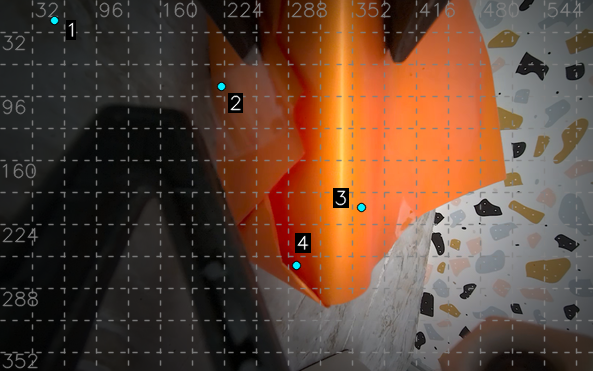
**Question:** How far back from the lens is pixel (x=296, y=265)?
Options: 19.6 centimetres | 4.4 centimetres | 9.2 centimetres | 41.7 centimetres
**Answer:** 9.2 centimetres

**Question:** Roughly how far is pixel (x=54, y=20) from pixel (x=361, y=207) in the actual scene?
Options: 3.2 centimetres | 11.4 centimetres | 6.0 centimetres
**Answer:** 11.4 centimetres

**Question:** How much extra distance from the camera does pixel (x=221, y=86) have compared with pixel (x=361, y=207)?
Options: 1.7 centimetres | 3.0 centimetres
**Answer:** 3.0 centimetres

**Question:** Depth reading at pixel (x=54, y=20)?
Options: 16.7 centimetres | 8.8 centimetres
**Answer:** 8.8 centimetres

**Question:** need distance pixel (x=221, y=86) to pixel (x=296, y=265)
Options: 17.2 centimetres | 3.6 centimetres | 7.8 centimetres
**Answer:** 7.8 centimetres

